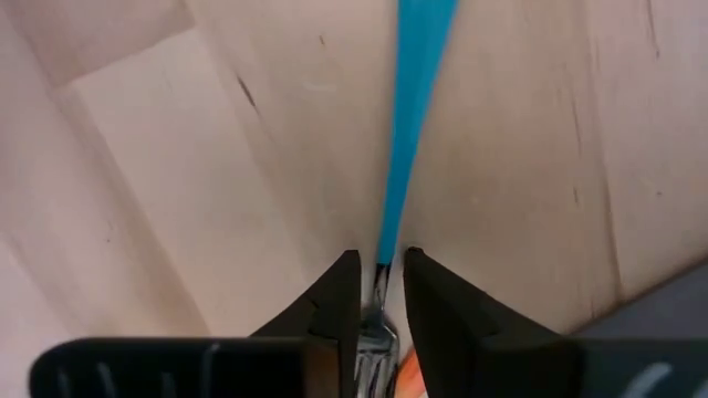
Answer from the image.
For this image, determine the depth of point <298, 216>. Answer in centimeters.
Around 10.5 centimeters.

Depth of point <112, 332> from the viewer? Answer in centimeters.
Around 12.3 centimeters.

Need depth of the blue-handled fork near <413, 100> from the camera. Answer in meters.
Around 0.092 meters.

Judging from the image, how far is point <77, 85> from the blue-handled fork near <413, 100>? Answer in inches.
Around 3.6 inches.

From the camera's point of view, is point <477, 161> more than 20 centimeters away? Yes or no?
No.

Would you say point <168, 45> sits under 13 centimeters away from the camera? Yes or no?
Yes.

